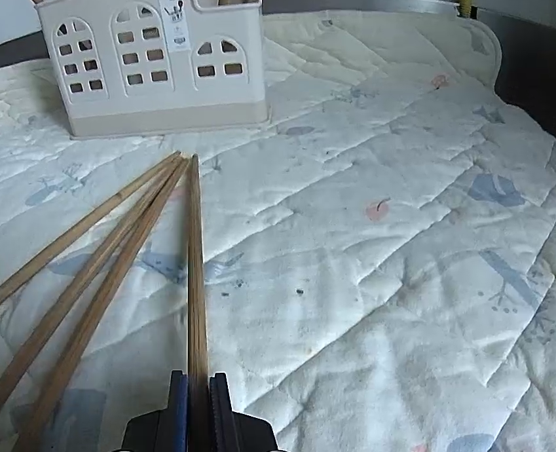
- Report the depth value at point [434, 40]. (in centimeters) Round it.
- about 44 centimetres
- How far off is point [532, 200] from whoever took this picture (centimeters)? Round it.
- about 24 centimetres
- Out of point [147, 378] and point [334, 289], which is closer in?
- point [147, 378]
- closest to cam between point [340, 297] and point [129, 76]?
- point [340, 297]
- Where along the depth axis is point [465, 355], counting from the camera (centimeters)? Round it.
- about 14 centimetres
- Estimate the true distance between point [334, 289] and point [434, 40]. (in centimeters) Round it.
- about 41 centimetres
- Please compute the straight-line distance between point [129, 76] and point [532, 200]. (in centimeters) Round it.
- about 33 centimetres
